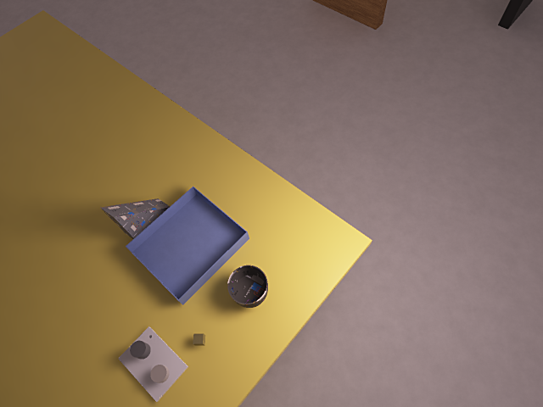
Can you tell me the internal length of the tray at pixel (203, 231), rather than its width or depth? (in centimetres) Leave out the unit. 24.9
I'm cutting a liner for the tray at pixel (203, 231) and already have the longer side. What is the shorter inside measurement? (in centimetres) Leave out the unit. 22.2
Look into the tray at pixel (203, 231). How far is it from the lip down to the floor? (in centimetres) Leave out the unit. 4.4
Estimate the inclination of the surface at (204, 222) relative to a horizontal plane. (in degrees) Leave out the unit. 0
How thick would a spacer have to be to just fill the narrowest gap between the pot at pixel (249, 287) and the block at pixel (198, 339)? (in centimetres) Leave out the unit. 10.8
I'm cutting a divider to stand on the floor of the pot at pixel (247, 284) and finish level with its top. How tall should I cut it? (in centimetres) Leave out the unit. 5.8
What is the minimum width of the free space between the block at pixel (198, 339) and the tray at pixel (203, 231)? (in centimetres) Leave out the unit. 8.8
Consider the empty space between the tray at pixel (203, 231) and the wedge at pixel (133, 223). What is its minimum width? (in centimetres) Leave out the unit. 0.8
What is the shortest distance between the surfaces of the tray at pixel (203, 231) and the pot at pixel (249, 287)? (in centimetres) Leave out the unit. 5.8
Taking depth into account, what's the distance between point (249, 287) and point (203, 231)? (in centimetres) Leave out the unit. 22.0
